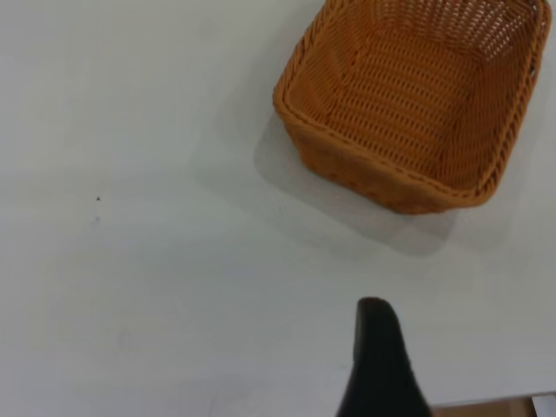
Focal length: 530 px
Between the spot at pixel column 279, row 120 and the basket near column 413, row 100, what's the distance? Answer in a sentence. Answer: The estimated distance from the basket near column 413, row 100 to the spot at pixel column 279, row 120 is 144 mm.
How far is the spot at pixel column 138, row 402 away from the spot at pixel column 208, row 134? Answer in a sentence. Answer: In the real scene, the spot at pixel column 138, row 402 and the spot at pixel column 208, row 134 are separated by 258 mm, point to point.
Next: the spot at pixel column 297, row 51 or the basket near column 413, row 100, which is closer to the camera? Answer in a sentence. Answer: The nearer to the camera, of the spot at pixel column 297, row 51 and the basket near column 413, row 100, is the spot at pixel column 297, row 51.
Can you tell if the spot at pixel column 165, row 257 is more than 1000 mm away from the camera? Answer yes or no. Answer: No.
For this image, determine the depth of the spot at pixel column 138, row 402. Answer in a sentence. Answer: The distance between the lens and the spot at pixel column 138, row 402 is 405 mm.
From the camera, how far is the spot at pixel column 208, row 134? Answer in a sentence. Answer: The depth at the spot at pixel column 208, row 134 is 531 mm.
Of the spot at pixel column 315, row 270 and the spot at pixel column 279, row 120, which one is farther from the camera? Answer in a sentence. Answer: Depth comparison of the spot at pixel column 279, row 120 and the spot at pixel column 315, row 270: the farther is the spot at pixel column 279, row 120.
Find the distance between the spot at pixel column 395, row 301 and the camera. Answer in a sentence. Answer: In camera coordinates, the spot at pixel column 395, row 301 has a depth of 467 mm.
